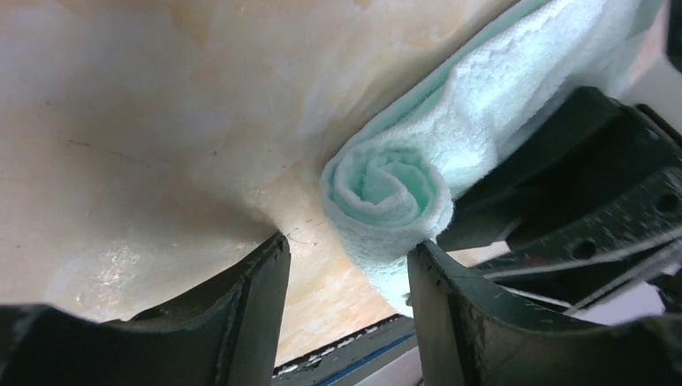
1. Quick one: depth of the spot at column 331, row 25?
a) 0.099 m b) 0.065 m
a
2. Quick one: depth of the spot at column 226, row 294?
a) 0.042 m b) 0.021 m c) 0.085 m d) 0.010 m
c
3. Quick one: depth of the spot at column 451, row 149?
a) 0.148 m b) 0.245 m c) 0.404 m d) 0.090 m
a
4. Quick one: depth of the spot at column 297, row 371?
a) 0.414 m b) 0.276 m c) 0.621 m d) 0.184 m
b
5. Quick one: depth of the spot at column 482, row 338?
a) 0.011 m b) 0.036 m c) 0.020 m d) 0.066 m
d
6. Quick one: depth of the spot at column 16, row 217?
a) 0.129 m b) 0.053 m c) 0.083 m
c
